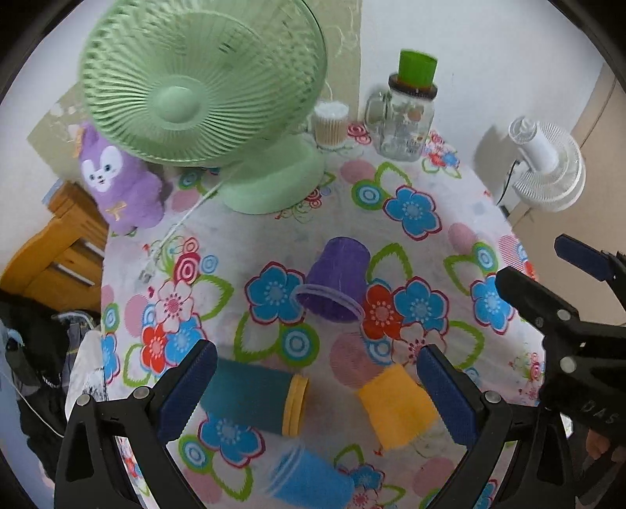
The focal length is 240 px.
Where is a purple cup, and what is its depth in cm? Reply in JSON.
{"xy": [333, 290], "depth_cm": 20.5}
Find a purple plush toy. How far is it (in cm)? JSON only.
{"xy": [125, 190], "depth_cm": 26.1}
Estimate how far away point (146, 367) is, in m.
0.253
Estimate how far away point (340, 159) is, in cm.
36.0
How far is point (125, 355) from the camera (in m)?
0.259
